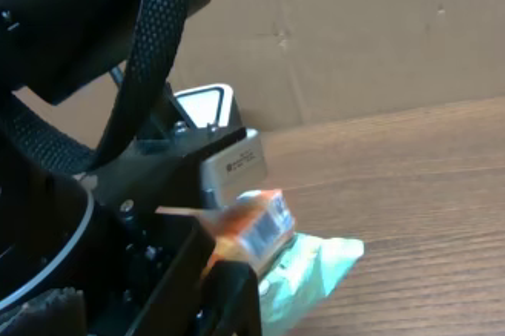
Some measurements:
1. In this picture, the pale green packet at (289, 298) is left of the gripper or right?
left
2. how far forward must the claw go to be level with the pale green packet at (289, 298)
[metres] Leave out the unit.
0.096
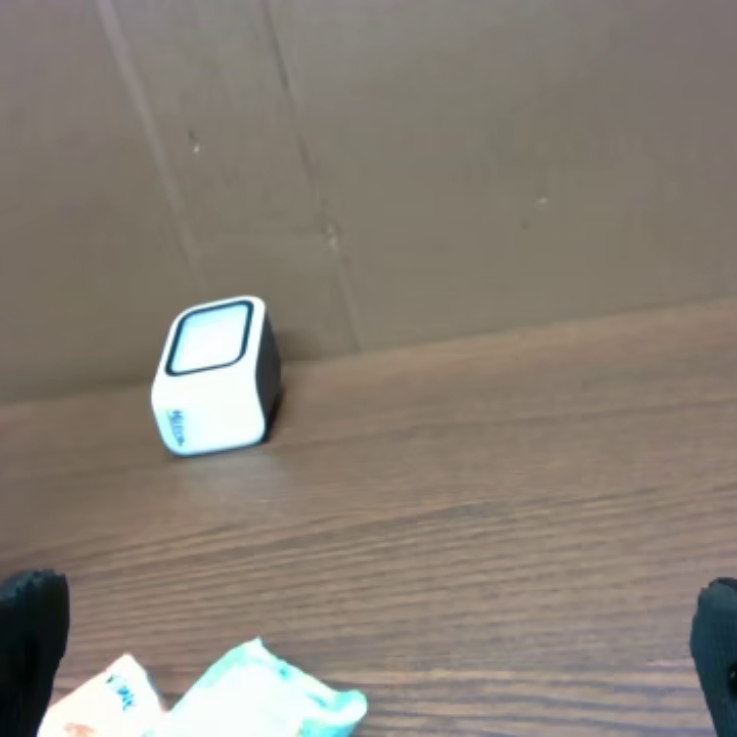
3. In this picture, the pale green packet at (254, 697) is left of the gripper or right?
left
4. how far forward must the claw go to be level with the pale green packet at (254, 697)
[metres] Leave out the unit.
0.125
